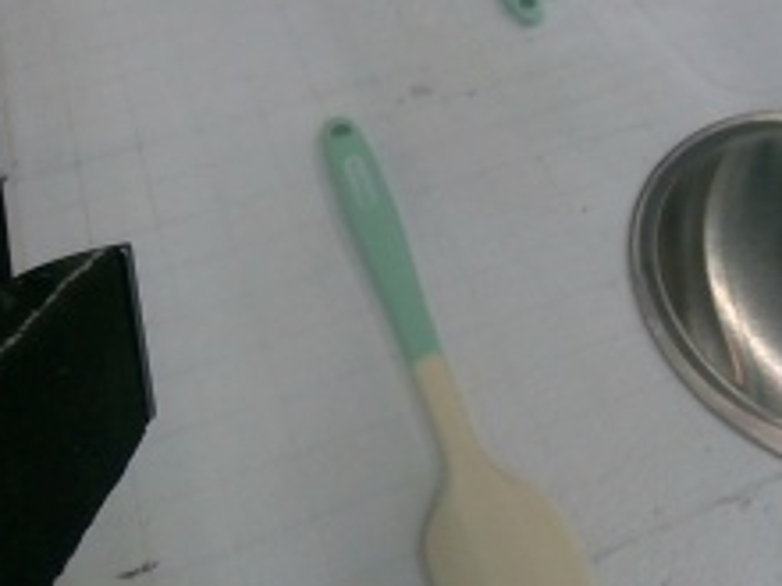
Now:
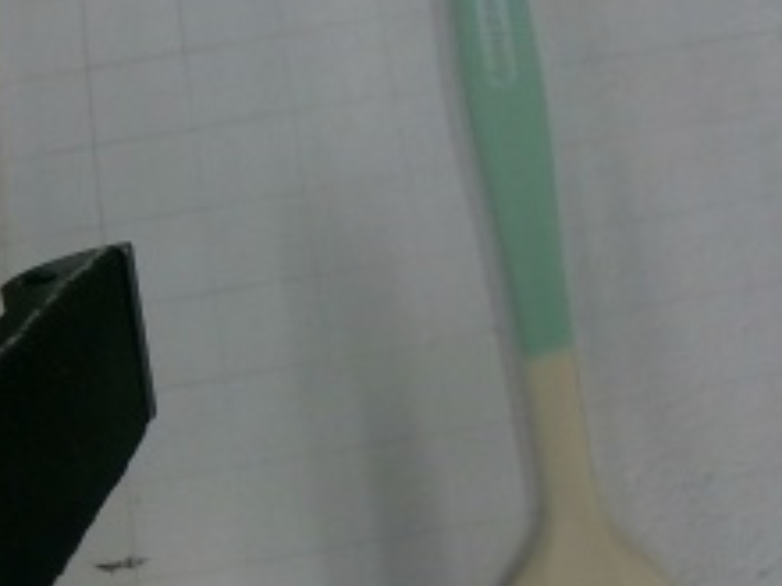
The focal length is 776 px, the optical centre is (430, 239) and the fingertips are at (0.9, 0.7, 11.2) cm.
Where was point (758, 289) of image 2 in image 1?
[556, 302]
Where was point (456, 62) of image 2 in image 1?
[338, 201]
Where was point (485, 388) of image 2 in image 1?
[389, 392]
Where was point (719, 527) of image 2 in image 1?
[566, 454]
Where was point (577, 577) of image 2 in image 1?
[477, 506]
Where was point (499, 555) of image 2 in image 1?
[419, 503]
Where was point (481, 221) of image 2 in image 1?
[369, 291]
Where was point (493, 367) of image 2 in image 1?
[394, 380]
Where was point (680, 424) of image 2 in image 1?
[525, 392]
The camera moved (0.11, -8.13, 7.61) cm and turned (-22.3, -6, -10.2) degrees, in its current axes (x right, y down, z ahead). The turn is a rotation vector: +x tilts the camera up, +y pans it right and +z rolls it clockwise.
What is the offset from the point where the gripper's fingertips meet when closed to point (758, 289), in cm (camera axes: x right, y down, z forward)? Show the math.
Same point in image 1: (556, 302)
Lens distortion: small
Without the rotation = (556, 302) rotated by (22.3, 6, 10.2) degrees = (663, 22)
Parallax in y = 22 - 289 = -267 px
Pixels from centre = 22 - 239 = -217 px
Depth = (focal length * move down - pixels from centre * move ahead) / parallax = (776 * (-8.13) - (-217) * 7.61) / (-267) = (-6308.88 - (-1651.37)) / (-267) = -4657.51 / (-267) = 17.4 cm
Right of the camera = (x - centre x) * depth / focal length = (758 - 430) * 17.4 / 776 = 7.4 cm
Down from the camera = (y - centre y) * depth / focal length = (289 - 239) * 17.4 / 776 = 1.1 cm
Offset = (right, down, depth) - fingertips = (7.4, 1.1, 17.4) - (0.9, 0.7, 11.2) = (6.5, 0.4, 6.2) cm
Would closing now pinch that exact spot? no
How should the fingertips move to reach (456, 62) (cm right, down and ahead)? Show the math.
Same point in image 1: (338, 201)
Lens distortion: small
Without the rotation = (338, 201) rotated by (22.3, 6, 10.2) degrees = (453, -132)
Parallax in y = -132 - 62 = -194 px
Pixels from centre = -132 - 239 = -371 px
Depth = (focal length * move down - pixels from centre * move ahead) / parallax = (776 * (-8.13) - (-371) * 7.61) / (-194) = (-6308.88 - (-2823.31)) / (-194) = -3485.57 / (-194) = 18.0 cm
Right of the camera = (x - centre x) * depth / focal length = (456 - 430) * 18.0 / 776 = 0.6 cm
Down from the camera = (y - centre y) * depth / focal length = (62 - 239) * 18.0 / 776 = -4.1 cm
Offset = (right, down, depth) - fingertips = (0.6, -4.1, 18.0) - (0.9, 0.7, 11.2) = (-0.3, -4.8, 6.8) cm
Would closing now pinch that exact spot? no
